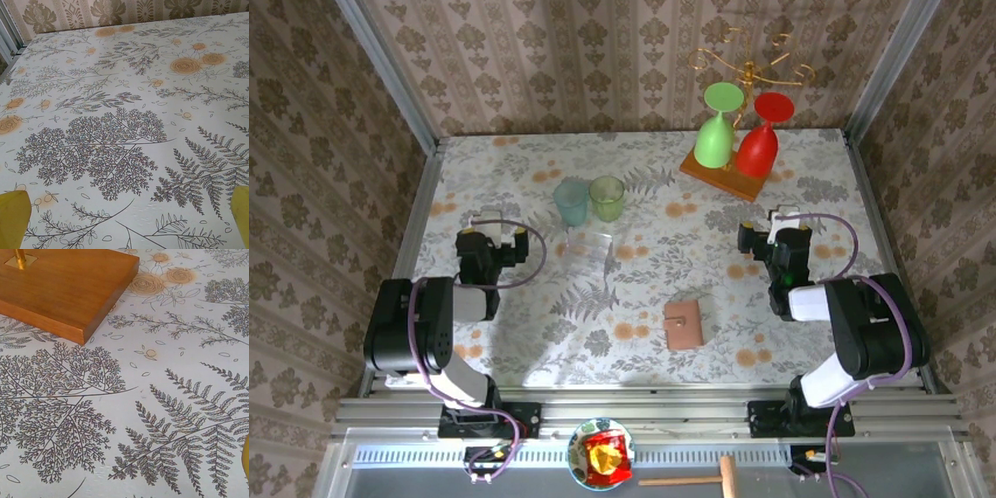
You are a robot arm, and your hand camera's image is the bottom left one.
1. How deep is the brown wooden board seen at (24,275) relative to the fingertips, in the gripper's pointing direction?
Along the tool axis, the brown wooden board seen at (24,275) sits beyond the tool tip by 200 millimetres.
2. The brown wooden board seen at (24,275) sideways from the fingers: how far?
Measured left/right from the fingertips, the brown wooden board seen at (24,275) sits 73 millimetres left.
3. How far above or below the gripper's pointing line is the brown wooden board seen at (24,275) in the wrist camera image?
Seen from the wrist camera, the brown wooden board seen at (24,275) sits off the gripper axis vertically, at 17 millimetres up.
